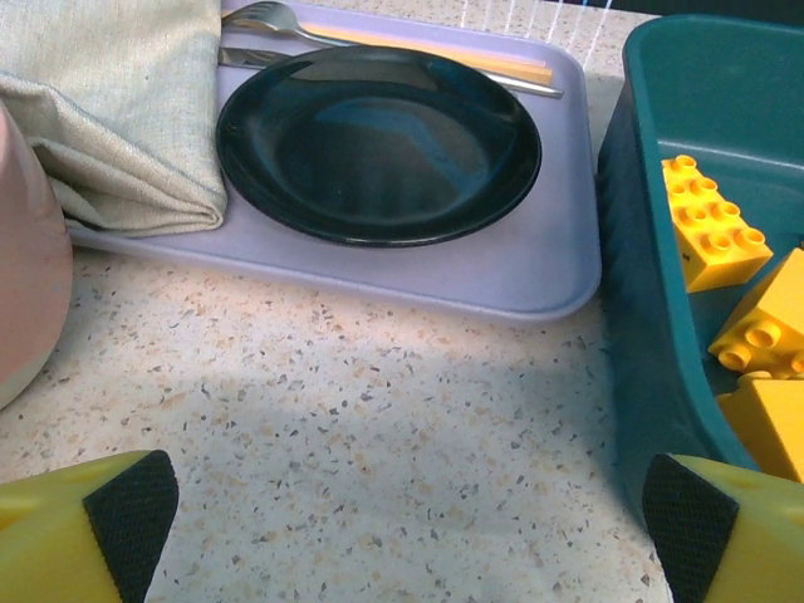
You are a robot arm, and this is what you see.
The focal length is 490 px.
How far past the fingertips, in the pointing direction, is the folded cloth near (119, 107)? Answer in inches.
7.0 in.
Please give the horizontal and the vertical move that line up the jaws with the fork near (270, 19). Answer in inches.
3.5 in to the left, 3.6 in up.
How far are the gripper fingertips from the lavender tray near (503, 270)? Answer in inches.
5.0 in.
Please give the horizontal and the vertical move that line up the jaws with the folded cloth near (119, 107). Answer in inches.
5.5 in to the left, 2.0 in up.
Horizontal alignment with the black round pan near (377, 145) requires moving which way, left or right?
Left.
What is the depth gap between the gripper fingertips and the fork near (270, 19), along the approach direction only? Answer in inches.
11.0 in.
